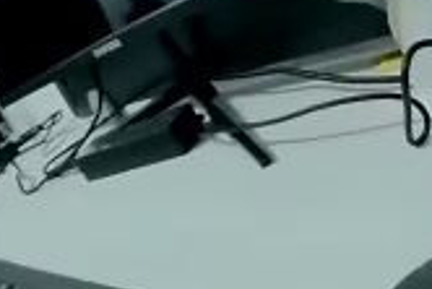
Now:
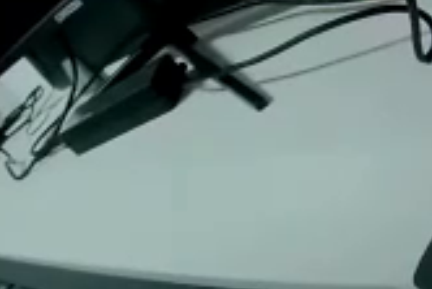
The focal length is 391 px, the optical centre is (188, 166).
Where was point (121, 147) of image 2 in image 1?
[131, 180]
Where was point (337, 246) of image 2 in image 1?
out of view
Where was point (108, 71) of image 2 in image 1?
[129, 109]
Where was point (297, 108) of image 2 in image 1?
[297, 170]
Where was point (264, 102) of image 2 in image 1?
[268, 161]
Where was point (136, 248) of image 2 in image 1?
[132, 271]
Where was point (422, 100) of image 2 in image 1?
[405, 178]
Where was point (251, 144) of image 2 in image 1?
[250, 195]
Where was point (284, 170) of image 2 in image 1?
[276, 222]
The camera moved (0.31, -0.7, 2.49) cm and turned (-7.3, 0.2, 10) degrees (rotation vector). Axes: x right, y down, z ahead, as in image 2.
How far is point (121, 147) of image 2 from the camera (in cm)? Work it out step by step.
Same point in image 1: (131, 180)
Lens distortion: small
With the camera's turn undone = (131, 180) rotated by (7.3, -0.2, -10) degrees = (128, 140)
Parallax in x = 128 - 121 = 7 px, too small to triangulate
Depth ≈ 32.6 cm
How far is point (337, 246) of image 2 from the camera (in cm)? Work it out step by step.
Same point in image 1: out of view, so can't triangulate
Depth ≈ 13.6 cm
